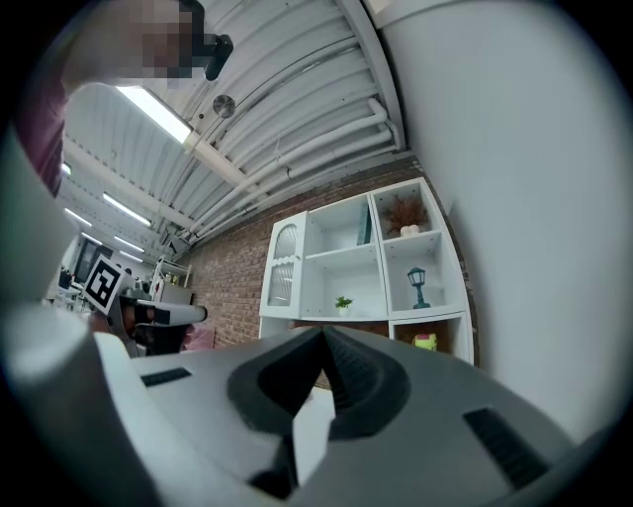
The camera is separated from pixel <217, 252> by 2188 mm.
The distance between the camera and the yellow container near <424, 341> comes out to 436 mm.
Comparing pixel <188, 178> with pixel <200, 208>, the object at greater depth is pixel <200, 208>.
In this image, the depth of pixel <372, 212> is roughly 722 mm.
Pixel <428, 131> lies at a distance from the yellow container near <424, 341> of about 1166 mm.
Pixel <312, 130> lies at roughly 1298 mm from the camera.
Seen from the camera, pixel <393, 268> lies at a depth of 791 mm.
